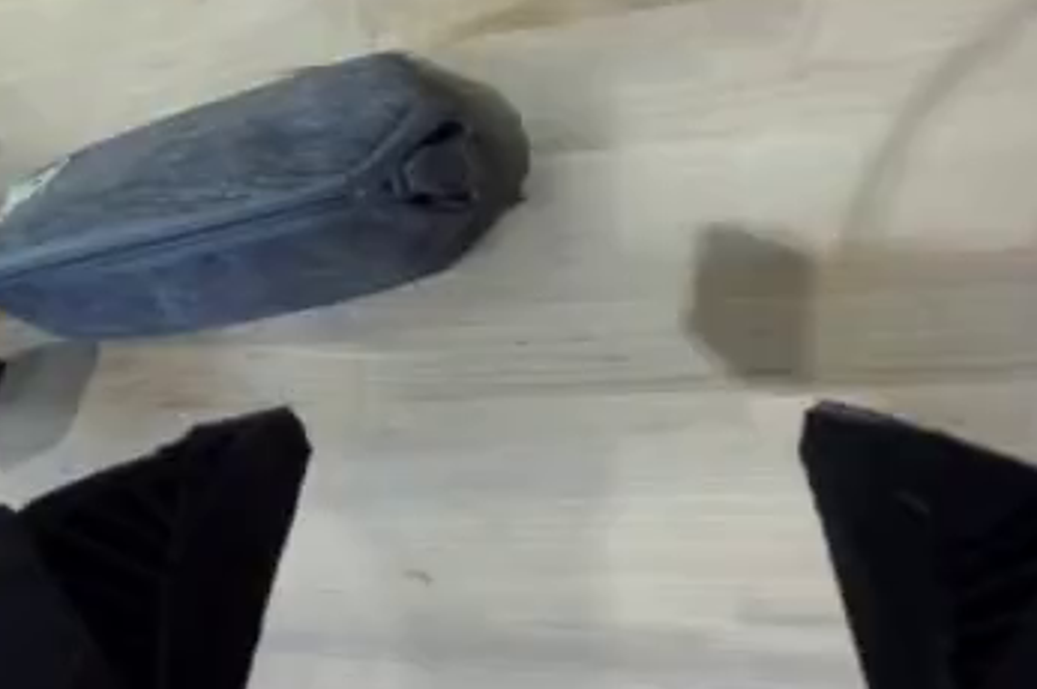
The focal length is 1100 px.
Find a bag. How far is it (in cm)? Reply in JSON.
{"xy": [316, 187], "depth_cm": 35.7}
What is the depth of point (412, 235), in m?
0.387
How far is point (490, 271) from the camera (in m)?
0.423
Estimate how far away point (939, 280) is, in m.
0.363
